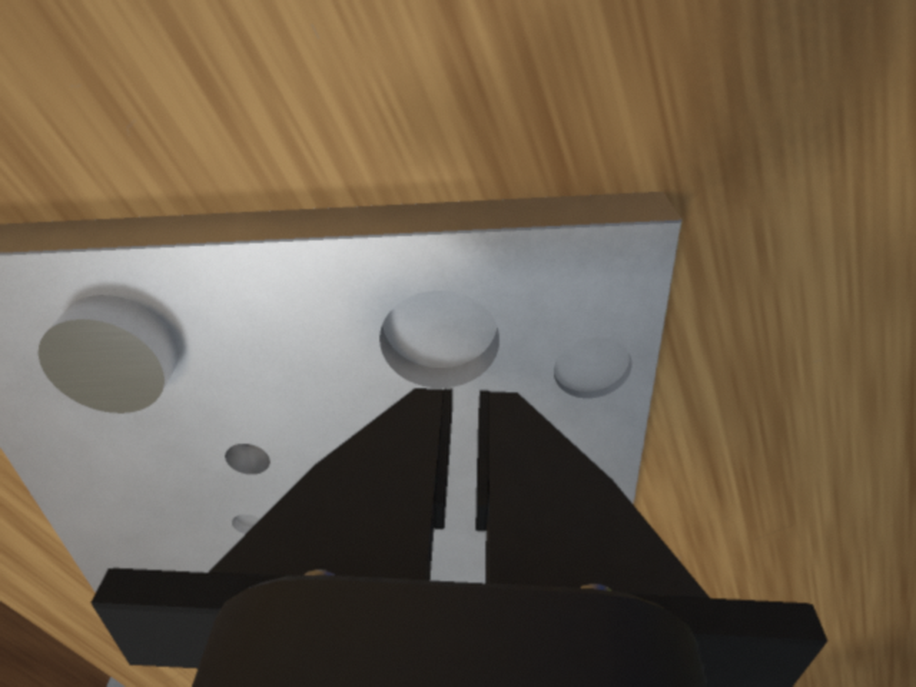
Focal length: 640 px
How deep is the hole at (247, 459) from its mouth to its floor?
1.1 centimeters
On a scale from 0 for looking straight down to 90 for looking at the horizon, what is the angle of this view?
36 degrees
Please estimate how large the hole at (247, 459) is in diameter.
1.4 centimeters
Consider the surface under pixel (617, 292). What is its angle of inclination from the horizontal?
0 degrees
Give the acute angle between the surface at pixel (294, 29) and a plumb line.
90 degrees
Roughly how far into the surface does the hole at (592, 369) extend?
0.3 centimeters
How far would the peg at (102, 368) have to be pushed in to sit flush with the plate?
1.1 centimeters
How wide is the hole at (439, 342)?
3.3 centimeters
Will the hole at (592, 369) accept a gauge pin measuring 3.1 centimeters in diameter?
No
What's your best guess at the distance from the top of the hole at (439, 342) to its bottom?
0.9 centimeters
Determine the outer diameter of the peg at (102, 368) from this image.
3.1 centimeters
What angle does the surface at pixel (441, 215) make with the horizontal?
90 degrees
